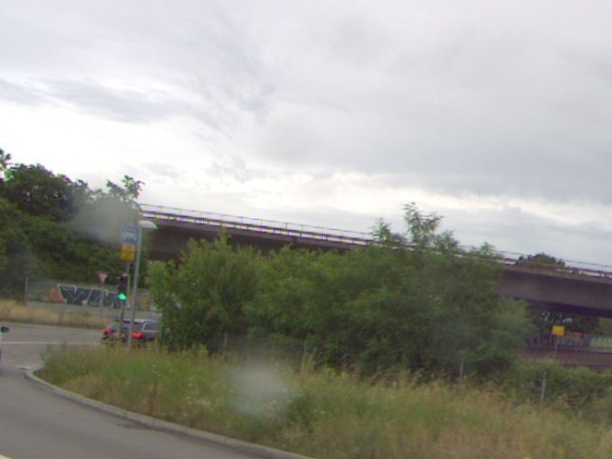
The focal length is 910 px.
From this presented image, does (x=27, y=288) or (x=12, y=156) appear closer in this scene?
(x=27, y=288)

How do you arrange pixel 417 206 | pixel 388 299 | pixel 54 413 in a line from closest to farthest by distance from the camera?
pixel 54 413
pixel 388 299
pixel 417 206

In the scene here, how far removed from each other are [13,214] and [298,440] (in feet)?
199

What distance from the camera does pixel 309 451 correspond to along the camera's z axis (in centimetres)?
1264

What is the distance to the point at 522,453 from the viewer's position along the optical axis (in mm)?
10988

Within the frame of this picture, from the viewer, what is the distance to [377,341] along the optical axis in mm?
23762

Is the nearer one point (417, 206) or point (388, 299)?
point (388, 299)

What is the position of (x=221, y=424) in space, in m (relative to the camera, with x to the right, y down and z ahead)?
(-1.25, 2.81, 14.16)

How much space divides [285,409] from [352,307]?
1078 cm

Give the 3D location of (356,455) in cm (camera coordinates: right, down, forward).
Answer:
(64, 287, 1214)

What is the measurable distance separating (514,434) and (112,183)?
69.5 metres

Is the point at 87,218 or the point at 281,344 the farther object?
the point at 87,218

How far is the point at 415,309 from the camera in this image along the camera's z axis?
2202cm

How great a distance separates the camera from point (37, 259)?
71.5m

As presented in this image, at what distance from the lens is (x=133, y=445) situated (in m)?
12.4

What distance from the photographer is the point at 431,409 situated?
13365 millimetres

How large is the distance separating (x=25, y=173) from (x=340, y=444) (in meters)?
75.8

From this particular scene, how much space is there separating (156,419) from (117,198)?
65.3 meters

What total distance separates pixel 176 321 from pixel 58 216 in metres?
52.5

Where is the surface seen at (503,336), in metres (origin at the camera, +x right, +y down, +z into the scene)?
(4.50, 2.31, 20.79)

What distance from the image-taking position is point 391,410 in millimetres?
13391

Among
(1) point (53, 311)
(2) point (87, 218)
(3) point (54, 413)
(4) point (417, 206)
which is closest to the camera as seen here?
(3) point (54, 413)

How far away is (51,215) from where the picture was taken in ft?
251
